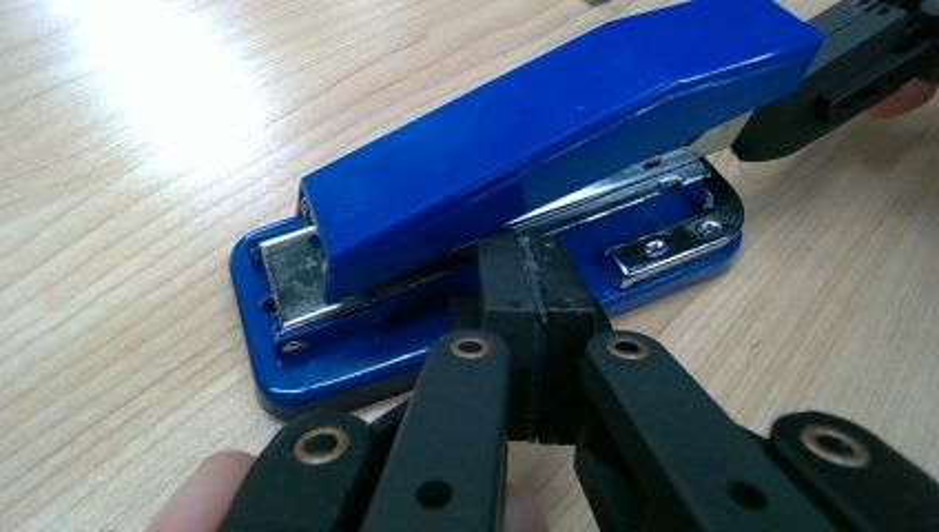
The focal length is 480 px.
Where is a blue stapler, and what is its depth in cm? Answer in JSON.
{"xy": [561, 151], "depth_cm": 8.8}
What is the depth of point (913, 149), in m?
0.177
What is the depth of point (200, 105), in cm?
15.8
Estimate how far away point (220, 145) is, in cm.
14.8
